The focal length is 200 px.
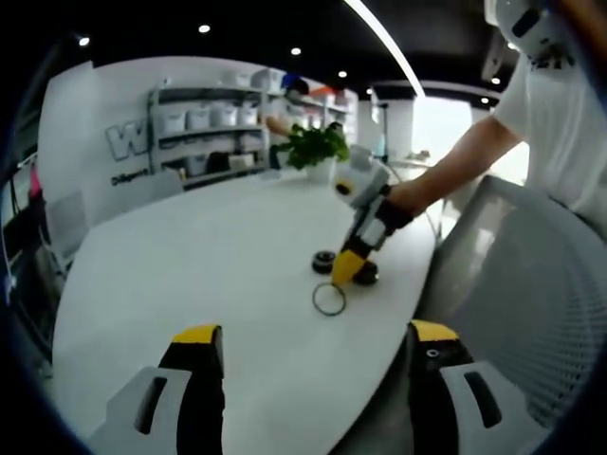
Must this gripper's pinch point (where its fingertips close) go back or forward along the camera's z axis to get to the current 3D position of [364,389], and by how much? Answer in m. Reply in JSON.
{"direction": "forward", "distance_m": 0.024}

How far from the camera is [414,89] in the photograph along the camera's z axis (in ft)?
11.055

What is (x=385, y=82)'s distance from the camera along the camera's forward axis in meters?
3.546

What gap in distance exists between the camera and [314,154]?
2.966 ft

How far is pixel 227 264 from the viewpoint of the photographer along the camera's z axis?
33.3cm

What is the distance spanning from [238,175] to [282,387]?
292.7 cm

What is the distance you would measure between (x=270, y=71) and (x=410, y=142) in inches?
149.73

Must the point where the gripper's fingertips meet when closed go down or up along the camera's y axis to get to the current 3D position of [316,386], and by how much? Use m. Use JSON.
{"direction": "down", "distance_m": 0.082}

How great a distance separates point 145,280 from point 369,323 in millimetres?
379

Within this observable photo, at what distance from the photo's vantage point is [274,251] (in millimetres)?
376

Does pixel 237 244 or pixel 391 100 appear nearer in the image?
pixel 237 244

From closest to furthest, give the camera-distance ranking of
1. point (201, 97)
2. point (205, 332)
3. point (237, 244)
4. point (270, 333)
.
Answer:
point (205, 332)
point (270, 333)
point (237, 244)
point (201, 97)

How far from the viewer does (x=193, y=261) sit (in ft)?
1.124

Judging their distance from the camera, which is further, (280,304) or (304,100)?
(304,100)

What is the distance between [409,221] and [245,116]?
2.501 meters

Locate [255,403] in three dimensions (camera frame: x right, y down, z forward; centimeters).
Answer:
(-4.8, 15.0, 12.6)

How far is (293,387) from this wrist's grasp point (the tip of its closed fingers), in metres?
0.090

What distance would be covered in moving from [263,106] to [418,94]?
399.0 centimetres

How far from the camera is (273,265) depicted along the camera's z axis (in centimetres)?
33.2

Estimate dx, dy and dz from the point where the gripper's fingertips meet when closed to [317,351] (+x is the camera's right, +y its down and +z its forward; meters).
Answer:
(0.004, 0.064, 0.069)

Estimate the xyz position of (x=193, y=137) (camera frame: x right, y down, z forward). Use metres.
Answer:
(-1.566, -1.273, 2.148)

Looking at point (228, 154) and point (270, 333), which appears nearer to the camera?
point (270, 333)

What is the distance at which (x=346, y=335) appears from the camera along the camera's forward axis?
202mm

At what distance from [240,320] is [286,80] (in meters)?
3.877

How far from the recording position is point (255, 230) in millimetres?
469

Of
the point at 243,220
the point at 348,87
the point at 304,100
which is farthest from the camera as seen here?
the point at 348,87

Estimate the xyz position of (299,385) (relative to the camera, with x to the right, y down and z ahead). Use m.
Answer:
(-0.010, 0.140, 0.148)
